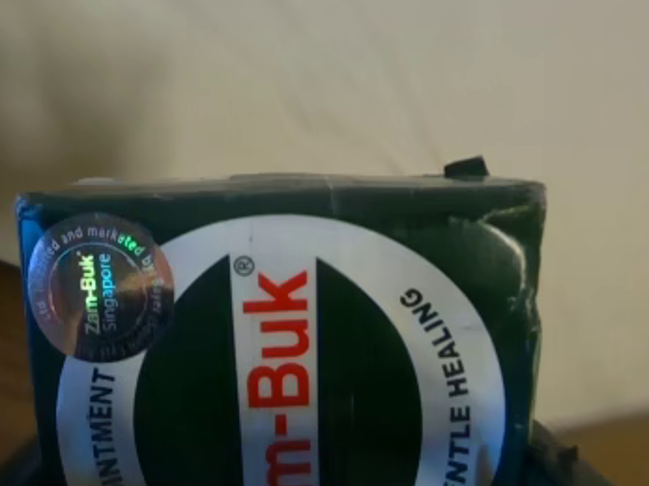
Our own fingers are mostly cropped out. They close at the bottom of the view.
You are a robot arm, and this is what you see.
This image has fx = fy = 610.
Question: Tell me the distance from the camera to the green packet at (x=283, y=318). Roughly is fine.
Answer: 0.07 meters

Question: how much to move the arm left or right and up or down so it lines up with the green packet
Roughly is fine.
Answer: 0.00 meters right, 0.03 meters up

